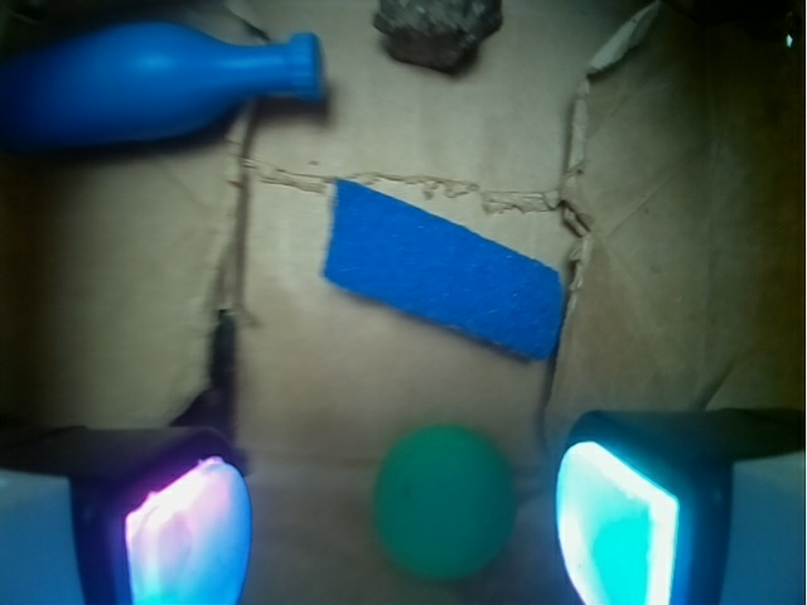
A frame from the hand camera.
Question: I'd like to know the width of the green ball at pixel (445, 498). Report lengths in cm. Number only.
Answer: 3.9

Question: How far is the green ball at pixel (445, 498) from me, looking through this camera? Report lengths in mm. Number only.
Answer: 107

